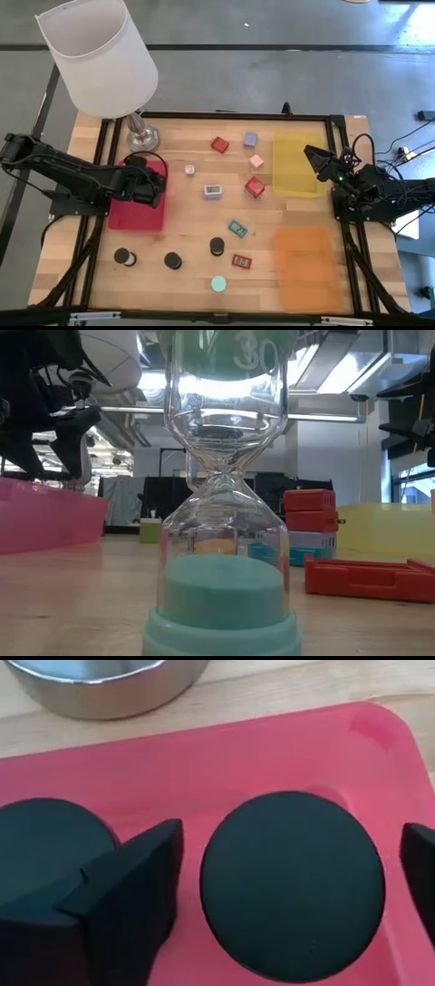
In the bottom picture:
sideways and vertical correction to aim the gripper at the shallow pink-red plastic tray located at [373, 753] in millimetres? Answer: Move 42 mm to the right and 1 mm up to align with the shallow pink-red plastic tray located at [373, 753].
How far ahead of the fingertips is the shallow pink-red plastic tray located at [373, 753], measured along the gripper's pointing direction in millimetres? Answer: The shallow pink-red plastic tray located at [373, 753] is 71 mm ahead.
